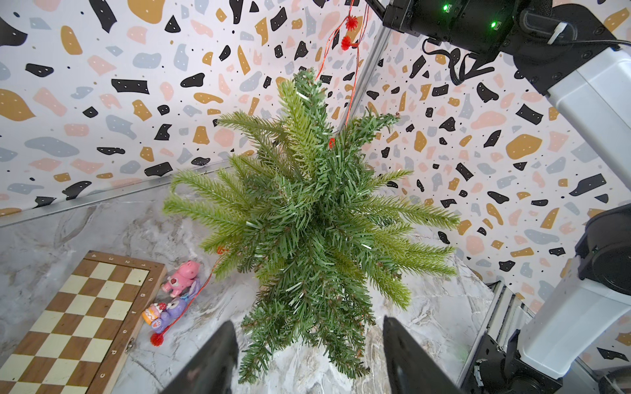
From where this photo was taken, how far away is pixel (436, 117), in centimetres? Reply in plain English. Looks like 67.2 centimetres.
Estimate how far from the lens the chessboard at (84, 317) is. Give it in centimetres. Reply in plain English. Depth: 32.5 centimetres.
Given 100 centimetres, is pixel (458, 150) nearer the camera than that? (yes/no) Yes
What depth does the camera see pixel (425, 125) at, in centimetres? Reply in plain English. The camera is 70.2 centimetres from pixel (425, 125).
